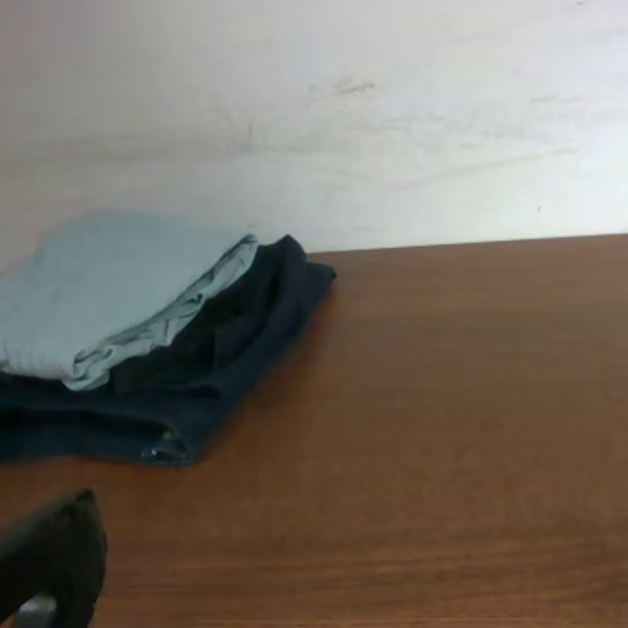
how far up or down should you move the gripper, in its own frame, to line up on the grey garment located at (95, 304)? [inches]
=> It's 4.0 inches down in the gripper's frame.
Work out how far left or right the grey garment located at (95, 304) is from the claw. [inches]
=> Estimate: 8.2 inches to the left.
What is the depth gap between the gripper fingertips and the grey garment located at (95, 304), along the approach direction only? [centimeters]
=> Estimated 30.2 centimeters.
